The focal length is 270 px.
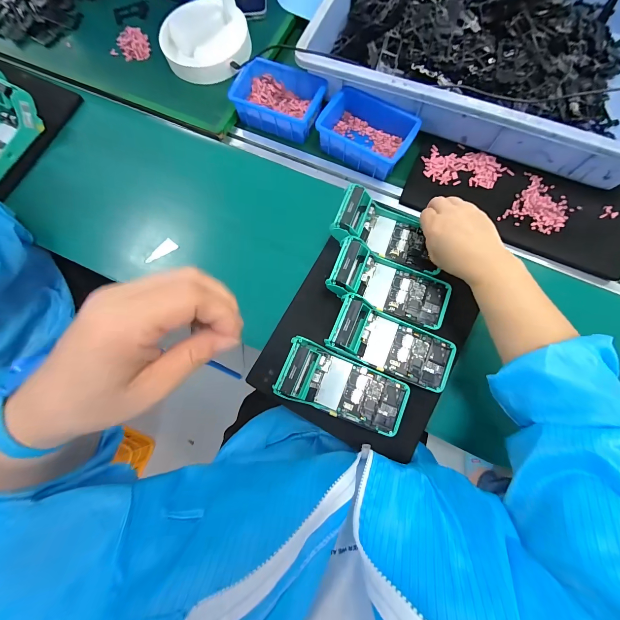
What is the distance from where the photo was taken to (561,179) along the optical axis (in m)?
0.440

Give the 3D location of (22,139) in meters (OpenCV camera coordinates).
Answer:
(-0.497, -0.294, 0.474)

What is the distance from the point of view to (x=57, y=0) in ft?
1.720

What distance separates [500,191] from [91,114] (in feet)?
2.465

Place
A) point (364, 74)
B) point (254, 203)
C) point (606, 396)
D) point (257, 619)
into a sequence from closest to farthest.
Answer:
point (257, 619), point (606, 396), point (364, 74), point (254, 203)

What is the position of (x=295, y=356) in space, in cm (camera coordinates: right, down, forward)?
(-1.8, 5.7, 33.8)

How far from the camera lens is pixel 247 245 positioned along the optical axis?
2.534ft

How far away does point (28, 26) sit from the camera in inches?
20.35

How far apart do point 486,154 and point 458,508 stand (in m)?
0.503

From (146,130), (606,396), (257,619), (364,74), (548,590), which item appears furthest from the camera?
(146,130)

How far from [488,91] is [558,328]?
0.380m

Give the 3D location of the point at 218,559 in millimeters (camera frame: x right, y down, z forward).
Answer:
(-62, 169, 186)

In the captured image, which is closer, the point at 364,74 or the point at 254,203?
the point at 364,74

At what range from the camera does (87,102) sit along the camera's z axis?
0.512 metres

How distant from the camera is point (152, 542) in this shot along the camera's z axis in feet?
0.643

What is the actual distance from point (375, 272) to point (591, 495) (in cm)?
30.7

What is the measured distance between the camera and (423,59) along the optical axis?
427 mm

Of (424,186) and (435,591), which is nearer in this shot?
(435,591)

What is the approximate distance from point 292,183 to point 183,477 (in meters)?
0.693

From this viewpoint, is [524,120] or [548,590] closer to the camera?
[548,590]

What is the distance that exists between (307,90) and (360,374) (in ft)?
1.614

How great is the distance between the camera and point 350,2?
48.2 centimetres

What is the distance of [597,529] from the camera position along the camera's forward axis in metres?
0.201
